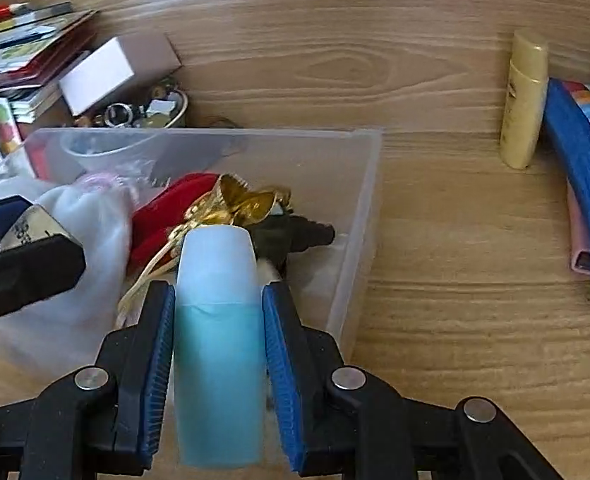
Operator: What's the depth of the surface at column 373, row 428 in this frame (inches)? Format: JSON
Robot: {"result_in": 2.8}
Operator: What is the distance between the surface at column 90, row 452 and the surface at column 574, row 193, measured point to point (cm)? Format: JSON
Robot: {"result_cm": 28.3}
